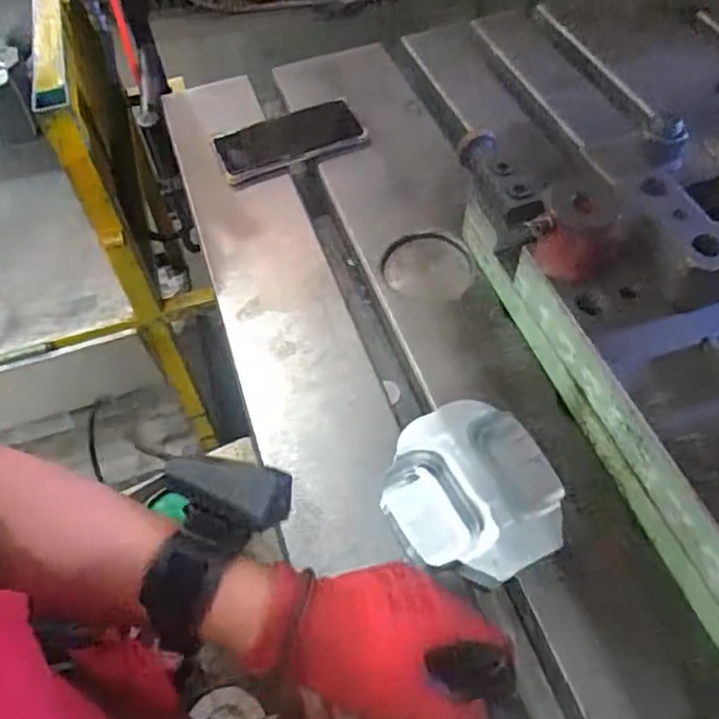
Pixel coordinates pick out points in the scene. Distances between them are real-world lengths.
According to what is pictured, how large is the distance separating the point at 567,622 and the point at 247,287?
1.219ft

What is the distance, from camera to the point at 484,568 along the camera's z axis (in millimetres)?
416

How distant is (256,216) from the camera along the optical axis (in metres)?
0.643

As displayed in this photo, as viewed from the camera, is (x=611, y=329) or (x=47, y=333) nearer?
(x=611, y=329)

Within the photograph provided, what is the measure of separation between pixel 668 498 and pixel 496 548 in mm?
116

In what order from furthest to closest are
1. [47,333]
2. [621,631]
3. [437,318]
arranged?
[47,333] > [437,318] > [621,631]

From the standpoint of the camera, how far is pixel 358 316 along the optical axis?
0.623 meters

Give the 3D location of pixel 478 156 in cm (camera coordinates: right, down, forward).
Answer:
(10.5, -18.0, 55.6)

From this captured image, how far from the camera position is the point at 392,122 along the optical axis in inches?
28.05

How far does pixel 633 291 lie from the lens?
46.3 cm

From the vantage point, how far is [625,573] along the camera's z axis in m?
0.466

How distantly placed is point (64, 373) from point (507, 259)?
74.5cm

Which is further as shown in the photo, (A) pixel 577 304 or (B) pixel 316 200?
(B) pixel 316 200

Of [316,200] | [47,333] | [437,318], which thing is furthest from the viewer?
[47,333]

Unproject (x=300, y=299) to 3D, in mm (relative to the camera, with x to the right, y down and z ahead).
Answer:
(-54, -56, 585)

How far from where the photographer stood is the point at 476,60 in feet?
2.574

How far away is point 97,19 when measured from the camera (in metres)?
0.752

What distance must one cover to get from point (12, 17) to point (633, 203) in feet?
3.728

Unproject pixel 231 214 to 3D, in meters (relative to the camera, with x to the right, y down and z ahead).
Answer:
(-0.130, -0.148, 0.645)

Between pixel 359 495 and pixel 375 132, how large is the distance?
40.4 centimetres

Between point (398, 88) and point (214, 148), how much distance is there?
0.751 feet

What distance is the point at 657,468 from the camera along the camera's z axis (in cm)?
43.1

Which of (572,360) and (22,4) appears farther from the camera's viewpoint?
(22,4)
